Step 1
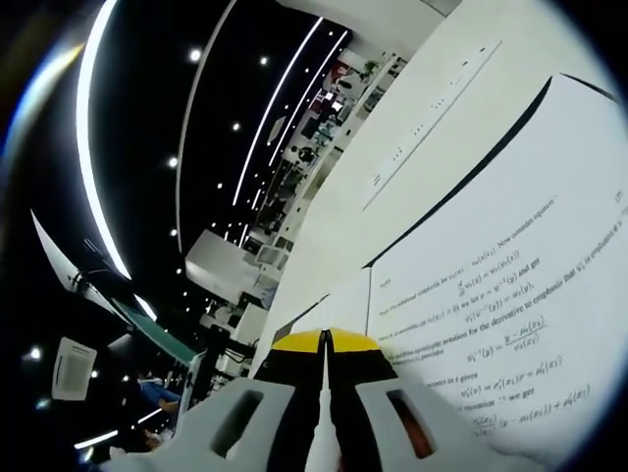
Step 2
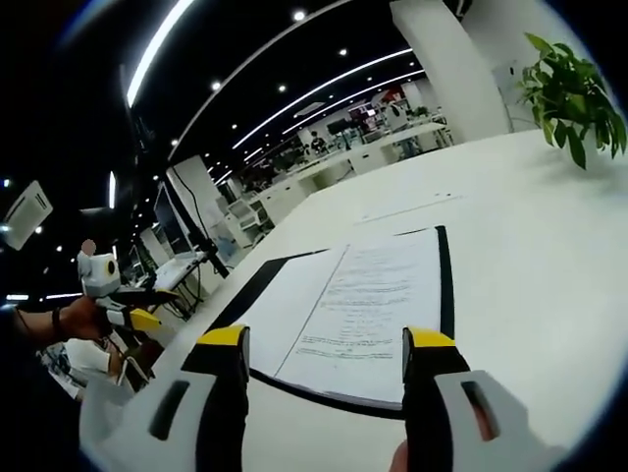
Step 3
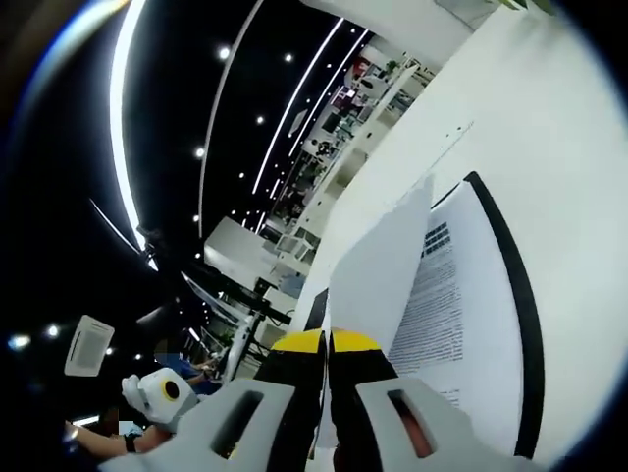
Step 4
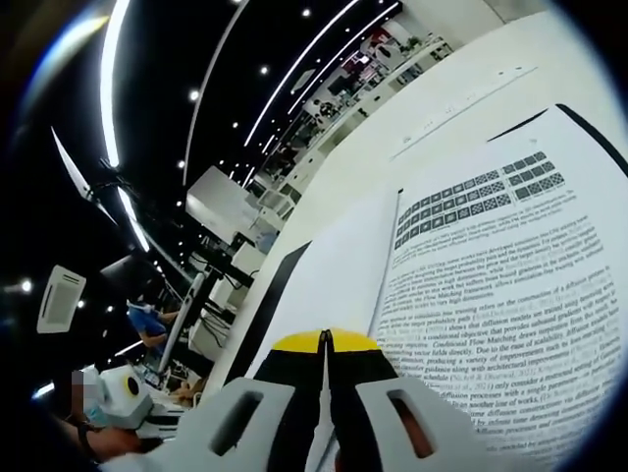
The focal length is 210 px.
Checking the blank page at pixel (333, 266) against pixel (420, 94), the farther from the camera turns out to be pixel (420, 94).
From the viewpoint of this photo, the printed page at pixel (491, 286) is 6.8 centimeters away.
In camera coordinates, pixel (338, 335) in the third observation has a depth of 9.9 centimeters.
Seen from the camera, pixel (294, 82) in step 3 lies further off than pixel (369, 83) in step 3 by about 62.0 centimeters.
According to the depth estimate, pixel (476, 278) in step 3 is 13.9 centimeters from the camera.
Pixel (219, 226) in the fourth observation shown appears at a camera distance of 412.9 centimeters.
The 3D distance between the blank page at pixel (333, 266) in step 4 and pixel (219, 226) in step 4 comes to 453.2 centimeters.
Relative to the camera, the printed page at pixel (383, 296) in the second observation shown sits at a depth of 26.6 centimeters.
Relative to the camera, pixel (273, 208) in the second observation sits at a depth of 294.0 centimeters.
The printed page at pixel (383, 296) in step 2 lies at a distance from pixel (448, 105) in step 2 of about 282.7 centimeters.
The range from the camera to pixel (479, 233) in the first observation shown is 7.1 centimeters.
